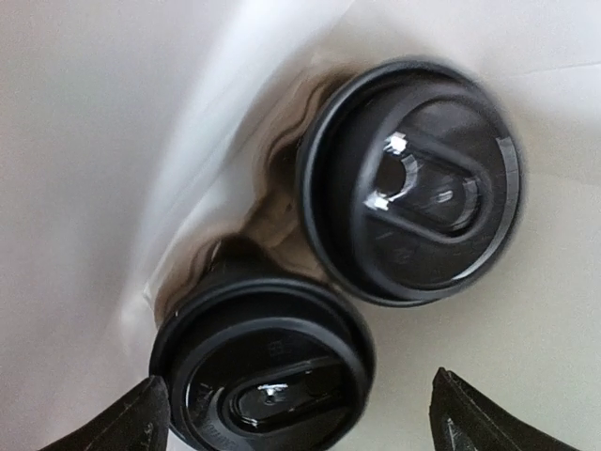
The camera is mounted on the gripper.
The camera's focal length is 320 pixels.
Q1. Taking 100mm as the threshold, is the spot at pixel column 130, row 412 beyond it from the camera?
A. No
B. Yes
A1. A.

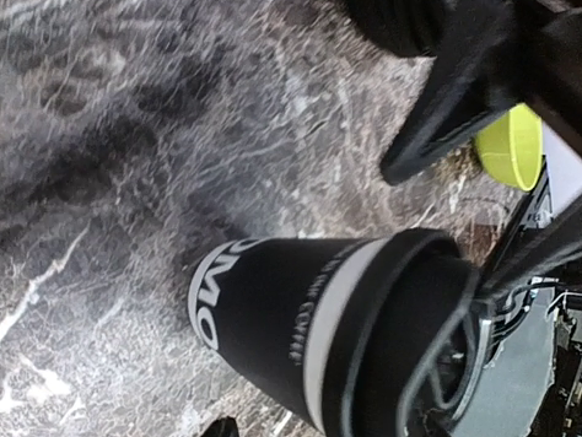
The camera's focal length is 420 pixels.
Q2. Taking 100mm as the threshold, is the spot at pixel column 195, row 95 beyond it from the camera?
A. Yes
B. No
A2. A.

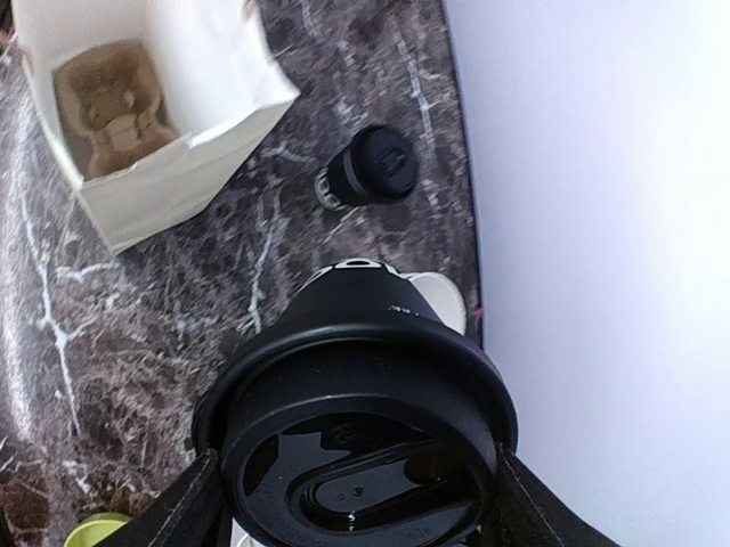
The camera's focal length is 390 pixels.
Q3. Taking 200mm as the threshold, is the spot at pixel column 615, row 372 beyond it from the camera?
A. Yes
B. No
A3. A.

